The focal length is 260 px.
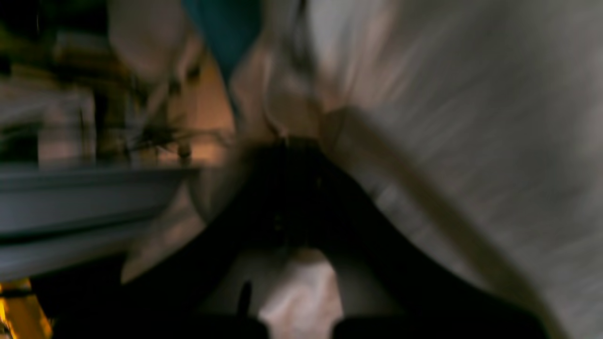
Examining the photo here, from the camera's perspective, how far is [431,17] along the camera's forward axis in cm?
8.9

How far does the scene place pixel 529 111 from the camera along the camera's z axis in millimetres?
78

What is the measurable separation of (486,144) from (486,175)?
0.033 feet

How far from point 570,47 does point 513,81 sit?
1.4 centimetres

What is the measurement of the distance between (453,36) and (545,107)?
35 millimetres

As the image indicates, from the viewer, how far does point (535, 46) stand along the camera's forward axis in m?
0.074

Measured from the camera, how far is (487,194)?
0.281 feet

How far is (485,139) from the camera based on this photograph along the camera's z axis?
0.279 ft

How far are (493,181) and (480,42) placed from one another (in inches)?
1.78

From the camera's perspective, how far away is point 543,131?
0.076 meters

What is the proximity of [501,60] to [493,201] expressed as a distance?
4.5 cm

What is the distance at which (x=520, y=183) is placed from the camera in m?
0.081

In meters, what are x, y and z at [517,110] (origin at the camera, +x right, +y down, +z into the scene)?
(0.067, -0.018, 0.079)

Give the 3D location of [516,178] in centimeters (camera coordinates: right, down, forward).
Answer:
(6.8, 0.3, 8.2)

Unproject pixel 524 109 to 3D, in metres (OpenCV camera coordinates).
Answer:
(0.068, -0.018, 0.078)

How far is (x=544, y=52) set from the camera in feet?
0.240

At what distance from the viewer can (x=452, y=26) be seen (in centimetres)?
8.6
